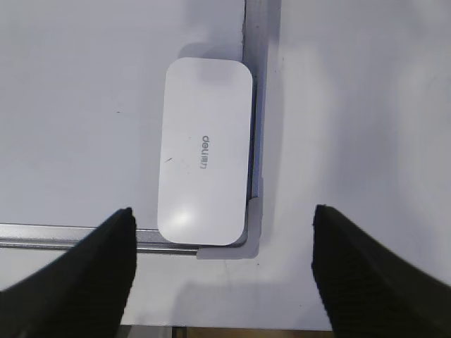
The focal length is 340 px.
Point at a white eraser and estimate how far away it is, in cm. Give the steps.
Pixel: (206, 139)
Endpoints: (199, 243), (210, 59)
Size in pixels = √((210 - 199)² + (243 - 59)²) = 184 px
True size ≈ 13.1 cm
Distance = focal length × true size / size in pixels = 340 × 13.1 / 184 = 24.2 cm
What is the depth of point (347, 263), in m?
0.093
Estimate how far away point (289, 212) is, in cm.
28.8
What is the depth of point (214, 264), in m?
0.285
